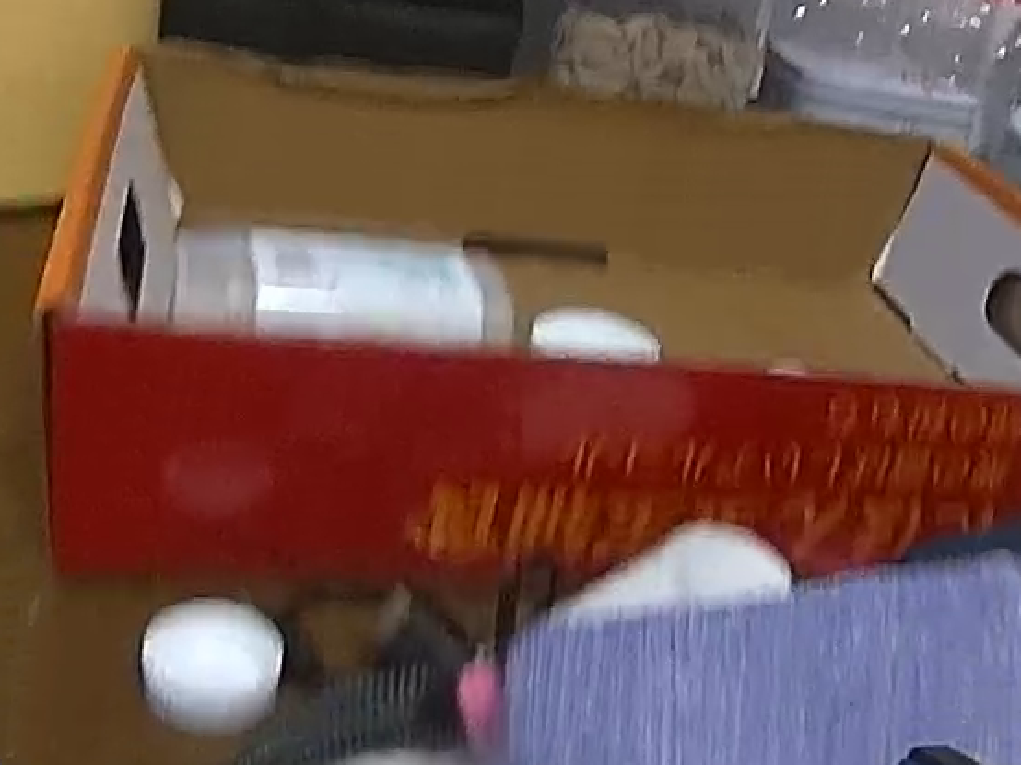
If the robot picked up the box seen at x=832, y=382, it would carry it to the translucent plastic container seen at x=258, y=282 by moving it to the left in the frame.
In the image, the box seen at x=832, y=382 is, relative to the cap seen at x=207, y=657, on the right.
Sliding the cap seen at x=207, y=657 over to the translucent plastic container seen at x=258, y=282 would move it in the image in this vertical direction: up.
